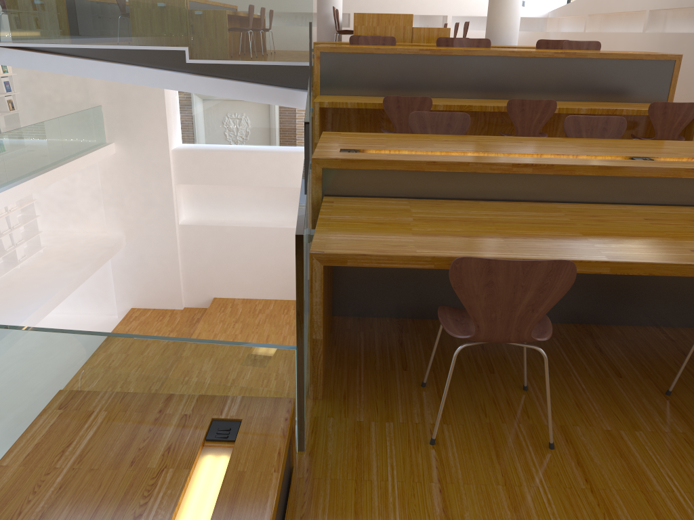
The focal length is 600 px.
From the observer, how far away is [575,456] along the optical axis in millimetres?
2031

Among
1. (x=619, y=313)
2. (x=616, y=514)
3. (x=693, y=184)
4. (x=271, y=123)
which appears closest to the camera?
(x=616, y=514)

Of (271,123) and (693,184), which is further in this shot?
(271,123)

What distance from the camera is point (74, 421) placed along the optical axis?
5.83ft

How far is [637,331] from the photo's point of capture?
114 inches

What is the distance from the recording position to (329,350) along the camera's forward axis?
2666mm

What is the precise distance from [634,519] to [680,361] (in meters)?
1.12

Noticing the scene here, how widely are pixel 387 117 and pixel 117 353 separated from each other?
3.96 meters

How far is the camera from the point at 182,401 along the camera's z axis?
1.89 m

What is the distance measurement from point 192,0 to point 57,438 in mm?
7002

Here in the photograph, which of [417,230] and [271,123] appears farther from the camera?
[271,123]

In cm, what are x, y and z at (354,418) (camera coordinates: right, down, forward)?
(3, 58, 220)

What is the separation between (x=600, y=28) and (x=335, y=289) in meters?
8.61

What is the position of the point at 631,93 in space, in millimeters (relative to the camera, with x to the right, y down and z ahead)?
(2516, -1473, 5319)

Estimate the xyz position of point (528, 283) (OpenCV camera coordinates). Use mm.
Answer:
(558, 72, 1851)

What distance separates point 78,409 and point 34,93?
12.6 m

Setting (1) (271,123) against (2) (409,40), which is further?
(1) (271,123)

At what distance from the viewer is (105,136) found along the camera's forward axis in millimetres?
12438

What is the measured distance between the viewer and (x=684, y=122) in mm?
4754

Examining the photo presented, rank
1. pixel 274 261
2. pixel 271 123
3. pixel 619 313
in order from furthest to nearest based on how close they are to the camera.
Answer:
pixel 274 261, pixel 271 123, pixel 619 313

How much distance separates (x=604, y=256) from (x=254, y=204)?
11.8m

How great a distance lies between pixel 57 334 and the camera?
6.39ft

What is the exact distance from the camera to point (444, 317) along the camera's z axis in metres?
2.12
